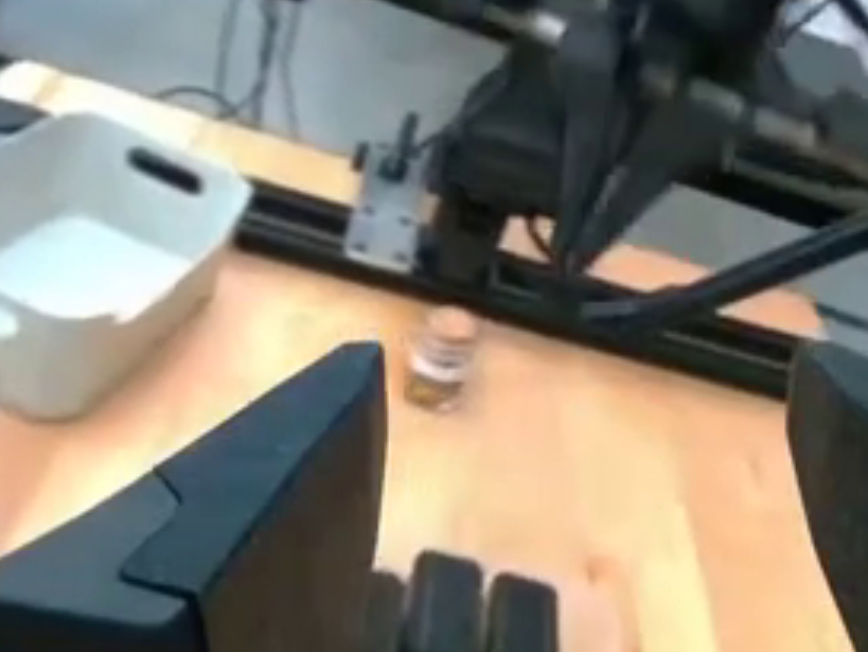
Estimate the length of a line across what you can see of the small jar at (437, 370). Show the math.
Actual span ~ 6.8 cm
Endpoints: (429, 409), (451, 306)
Apparent span = sqrt((451 - 429)**2 + (409 - 306)**2) = 105 px
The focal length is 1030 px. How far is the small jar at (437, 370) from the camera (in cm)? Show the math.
Distance = focal length * actual span / apparent span = 1030 * 6.8 / 105 = 66.7 cm
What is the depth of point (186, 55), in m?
2.79
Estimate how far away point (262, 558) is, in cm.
6.7
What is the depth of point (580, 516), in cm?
63.0
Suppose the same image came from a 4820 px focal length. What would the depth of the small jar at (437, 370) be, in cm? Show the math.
Distance = focal length * actual span / apparent span = 4820 * 6.8 / 105 = 312.2 cm
